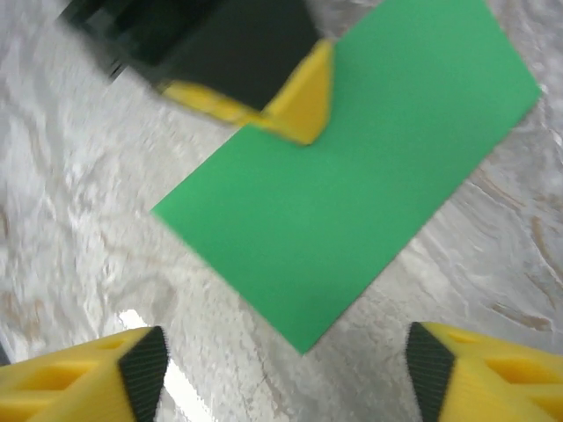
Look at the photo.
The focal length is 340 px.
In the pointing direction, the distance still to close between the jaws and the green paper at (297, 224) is 2.7 in.
